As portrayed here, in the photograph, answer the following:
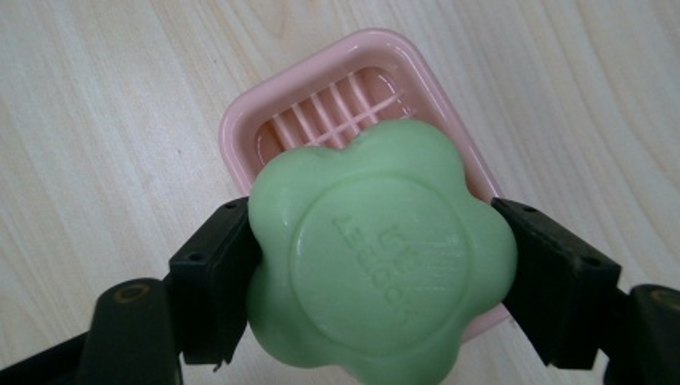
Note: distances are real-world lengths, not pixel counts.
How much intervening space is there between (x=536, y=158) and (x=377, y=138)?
11.9 cm

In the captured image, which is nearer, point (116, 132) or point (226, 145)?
point (226, 145)

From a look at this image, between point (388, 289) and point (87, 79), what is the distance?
0.577ft

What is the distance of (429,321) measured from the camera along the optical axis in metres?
0.07

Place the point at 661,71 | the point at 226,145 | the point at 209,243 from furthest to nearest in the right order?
the point at 661,71, the point at 226,145, the point at 209,243

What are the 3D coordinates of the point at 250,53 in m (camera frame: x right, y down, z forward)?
(-0.042, -0.065, 0.164)

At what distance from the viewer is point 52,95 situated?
0.16m

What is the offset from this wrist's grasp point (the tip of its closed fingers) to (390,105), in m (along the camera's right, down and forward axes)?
(0.012, -0.042, 0.029)

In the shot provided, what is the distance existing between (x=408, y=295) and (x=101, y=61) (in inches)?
7.02

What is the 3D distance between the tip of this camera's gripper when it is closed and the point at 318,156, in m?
0.04

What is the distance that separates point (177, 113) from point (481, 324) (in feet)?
0.52

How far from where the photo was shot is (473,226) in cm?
7.5

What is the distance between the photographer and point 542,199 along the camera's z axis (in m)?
0.16

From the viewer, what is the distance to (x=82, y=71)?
0.16 m

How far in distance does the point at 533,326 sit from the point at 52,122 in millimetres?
209

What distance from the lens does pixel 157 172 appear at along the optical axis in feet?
0.54

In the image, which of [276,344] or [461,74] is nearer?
[276,344]

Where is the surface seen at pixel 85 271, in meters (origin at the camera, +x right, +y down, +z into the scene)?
(-0.119, 0.037, 0.162)

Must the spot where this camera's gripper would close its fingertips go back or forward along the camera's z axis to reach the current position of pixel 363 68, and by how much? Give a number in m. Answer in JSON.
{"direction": "forward", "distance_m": 0.026}

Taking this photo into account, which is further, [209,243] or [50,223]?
[50,223]

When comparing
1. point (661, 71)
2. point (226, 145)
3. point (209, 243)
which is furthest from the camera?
point (661, 71)

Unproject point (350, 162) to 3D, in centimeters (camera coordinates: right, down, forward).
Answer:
(0.2, -0.6, 7.5)

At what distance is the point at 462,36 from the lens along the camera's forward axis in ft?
0.54

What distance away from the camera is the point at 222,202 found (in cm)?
16.2

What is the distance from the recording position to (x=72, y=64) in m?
0.16

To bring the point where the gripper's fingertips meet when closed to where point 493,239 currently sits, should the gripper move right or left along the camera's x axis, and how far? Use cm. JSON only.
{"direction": "right", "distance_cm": 2.5}
